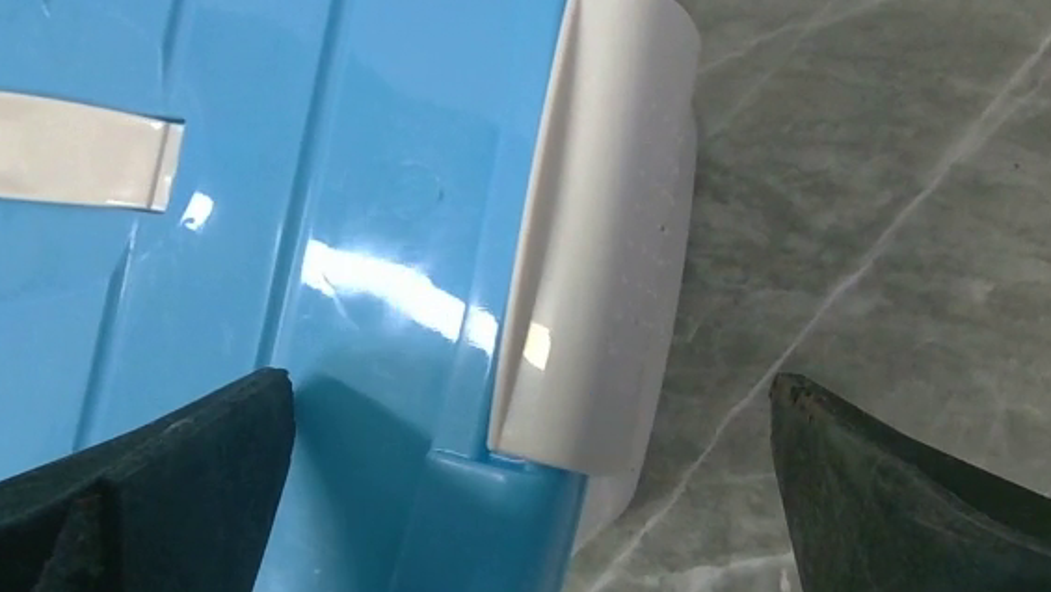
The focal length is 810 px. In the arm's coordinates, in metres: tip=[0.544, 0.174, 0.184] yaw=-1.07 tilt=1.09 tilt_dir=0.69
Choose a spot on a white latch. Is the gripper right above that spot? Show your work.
White latch: at (594, 235)
Going straight down, the gripper lands at: (528, 388)
Gap right in the image ≈ 0.018 m
Gap up in the image ≈ 0.023 m
Image right, in the arm's axes = (cos(yaw), sin(yaw)) = (cos(-1.07), sin(-1.07)) = (0.480, -0.877)
Image up, in the arm's axes = (-sin(yaw), cos(yaw)) = (0.877, 0.480)
Move = gap right × image right + gap up × image up = 0.018 × (0.480, -0.877) + 0.023 × (0.877, 0.480) = (0.029, -0.005) m
Target = tip + move = (0.544, 0.174) + (0.029, -0.005) = (0.573, 0.169) m
Length of the move = √(0.029² + (-0.005)²) = 0.029 m
Lined up (within 0.02 m)? 0.029 ≥ 0.02, so no
